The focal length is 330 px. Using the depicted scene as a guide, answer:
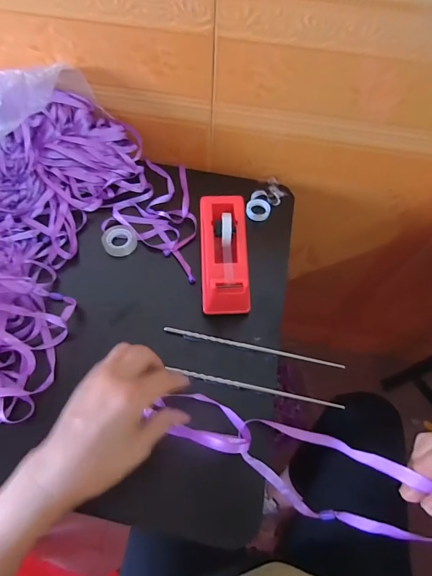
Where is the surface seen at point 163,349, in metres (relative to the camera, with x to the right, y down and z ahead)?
(-0.064, 0.075, 0.406)

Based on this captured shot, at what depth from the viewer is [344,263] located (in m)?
0.949

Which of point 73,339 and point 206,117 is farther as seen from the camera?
point 206,117

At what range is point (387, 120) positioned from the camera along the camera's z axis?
0.500 m

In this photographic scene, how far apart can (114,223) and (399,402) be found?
3.744ft

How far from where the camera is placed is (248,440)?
0.354 meters

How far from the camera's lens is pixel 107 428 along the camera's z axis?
25.3cm

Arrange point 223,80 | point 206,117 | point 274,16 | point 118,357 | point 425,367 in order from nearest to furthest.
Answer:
point 118,357 < point 274,16 < point 223,80 < point 206,117 < point 425,367

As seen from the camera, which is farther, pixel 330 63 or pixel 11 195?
pixel 11 195

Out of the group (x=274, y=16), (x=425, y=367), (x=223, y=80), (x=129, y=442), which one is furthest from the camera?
(x=425, y=367)

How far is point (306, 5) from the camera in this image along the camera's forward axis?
0.376 metres

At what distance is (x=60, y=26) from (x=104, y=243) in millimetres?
295

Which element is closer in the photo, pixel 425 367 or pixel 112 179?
pixel 112 179

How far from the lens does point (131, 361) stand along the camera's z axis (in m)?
0.301

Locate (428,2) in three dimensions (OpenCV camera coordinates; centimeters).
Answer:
(23.3, -31.4, 35.9)

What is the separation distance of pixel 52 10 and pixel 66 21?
0.058 ft

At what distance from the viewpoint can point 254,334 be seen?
42.5cm

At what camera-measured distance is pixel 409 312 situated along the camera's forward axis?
0.900 meters

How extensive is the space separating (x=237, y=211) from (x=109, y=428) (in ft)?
0.979

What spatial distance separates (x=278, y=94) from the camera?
0.463 m

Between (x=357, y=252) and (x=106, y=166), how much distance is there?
1.780ft

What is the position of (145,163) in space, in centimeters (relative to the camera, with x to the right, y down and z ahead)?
(-12.1, -21.5, 56.5)

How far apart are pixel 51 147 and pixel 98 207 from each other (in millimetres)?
109
